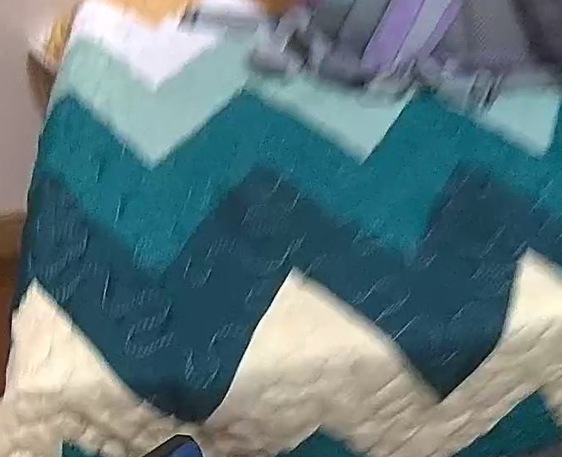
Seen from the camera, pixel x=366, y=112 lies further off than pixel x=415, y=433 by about 0.110 m.
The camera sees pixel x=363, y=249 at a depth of 0.351 m.
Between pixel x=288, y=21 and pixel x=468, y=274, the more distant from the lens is pixel x=288, y=21.
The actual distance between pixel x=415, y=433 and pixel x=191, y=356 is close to 0.145 m.
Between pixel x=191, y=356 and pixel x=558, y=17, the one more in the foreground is pixel x=191, y=356.
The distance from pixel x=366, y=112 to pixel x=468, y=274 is 0.169 m.
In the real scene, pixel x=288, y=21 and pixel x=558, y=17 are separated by 0.223 m, point to point.
